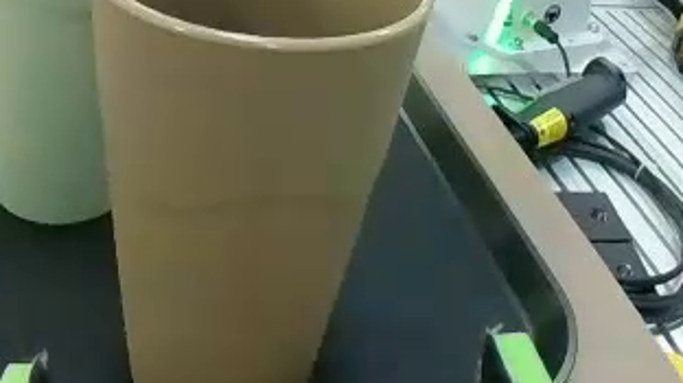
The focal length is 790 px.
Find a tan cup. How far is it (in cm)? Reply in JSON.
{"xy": [233, 176], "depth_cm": 18.0}
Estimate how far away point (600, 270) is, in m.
0.35
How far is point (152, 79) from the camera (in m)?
0.17
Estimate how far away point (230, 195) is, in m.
0.18
